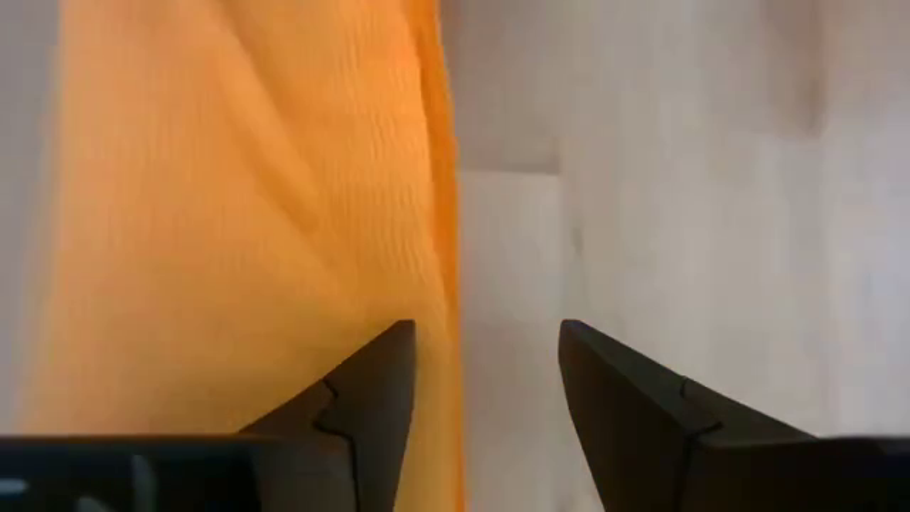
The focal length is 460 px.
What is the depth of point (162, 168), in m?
0.12
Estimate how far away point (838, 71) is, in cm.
16.4
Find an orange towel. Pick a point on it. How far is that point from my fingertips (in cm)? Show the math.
Where the fingertips would meet: pixel (496, 337), depth ≈ 10.9 cm
Orange towel: pixel (253, 185), depth ≈ 11.9 cm
Ahead = object depth − fingertip depth = 11.9 − 10.9 = 1.0 cm
Right of the fingertips ≈ -6.1 cm
Down from the fingertips ≈ -3.7 cm
Total distance = √(ahead² + right² + down²) = √(1.0² + (-6.1)² + (-3.7)²) = 7.2 cm
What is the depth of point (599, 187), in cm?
14.7
